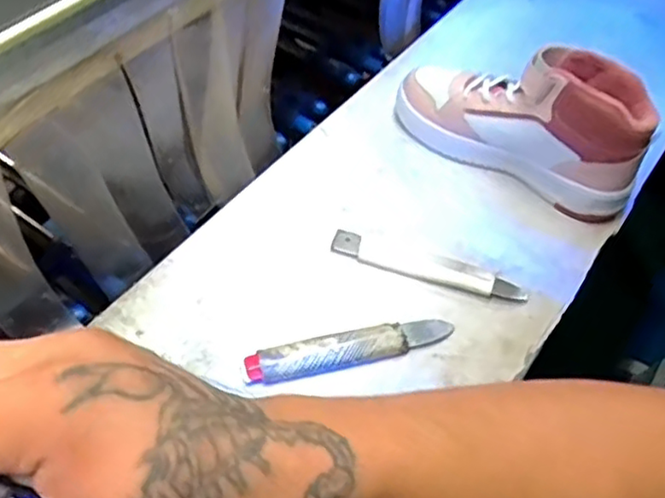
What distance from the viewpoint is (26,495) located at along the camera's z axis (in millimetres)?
199

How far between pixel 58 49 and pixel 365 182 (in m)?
0.325

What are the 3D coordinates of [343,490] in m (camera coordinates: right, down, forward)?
(0.004, 0.084, 0.232)

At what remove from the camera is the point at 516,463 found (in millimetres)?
274

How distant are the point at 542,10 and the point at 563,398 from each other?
61.3 centimetres

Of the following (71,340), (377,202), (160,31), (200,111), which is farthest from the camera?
(377,202)

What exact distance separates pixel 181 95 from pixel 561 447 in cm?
37.3

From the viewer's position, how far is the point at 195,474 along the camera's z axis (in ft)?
0.672

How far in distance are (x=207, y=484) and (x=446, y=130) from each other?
0.491 metres

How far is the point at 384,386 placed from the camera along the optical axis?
51.3 centimetres

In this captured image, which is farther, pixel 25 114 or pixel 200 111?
pixel 200 111

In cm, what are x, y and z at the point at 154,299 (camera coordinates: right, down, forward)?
(-14.6, 4.1, 54.7)

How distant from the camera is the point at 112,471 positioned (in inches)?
7.53

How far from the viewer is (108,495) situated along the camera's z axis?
19.0cm

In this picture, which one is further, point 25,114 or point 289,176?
point 289,176

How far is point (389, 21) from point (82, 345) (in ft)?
2.107

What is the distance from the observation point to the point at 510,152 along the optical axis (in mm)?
617

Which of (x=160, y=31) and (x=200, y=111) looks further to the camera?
(x=200, y=111)

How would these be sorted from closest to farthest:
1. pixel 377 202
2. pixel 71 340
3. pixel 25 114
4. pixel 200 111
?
pixel 71 340 → pixel 25 114 → pixel 200 111 → pixel 377 202

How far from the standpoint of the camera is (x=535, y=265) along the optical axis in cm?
58.9

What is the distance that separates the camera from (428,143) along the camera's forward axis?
66.2 centimetres

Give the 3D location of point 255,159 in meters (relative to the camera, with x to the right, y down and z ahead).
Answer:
(-0.072, -0.085, 0.632)

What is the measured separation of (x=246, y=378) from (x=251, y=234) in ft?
0.489
